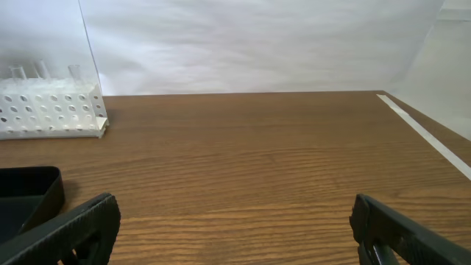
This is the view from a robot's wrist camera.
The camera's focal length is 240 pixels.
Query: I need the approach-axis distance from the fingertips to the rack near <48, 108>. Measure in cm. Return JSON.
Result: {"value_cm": 26.9}
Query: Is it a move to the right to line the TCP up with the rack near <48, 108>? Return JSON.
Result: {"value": false}
